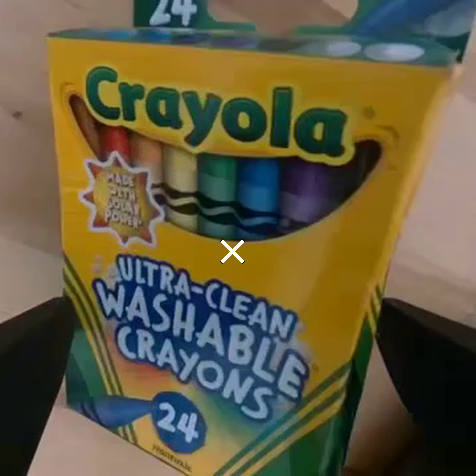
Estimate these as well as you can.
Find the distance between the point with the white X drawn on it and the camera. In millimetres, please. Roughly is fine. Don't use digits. eighty-three millimetres
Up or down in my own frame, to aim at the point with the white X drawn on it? up
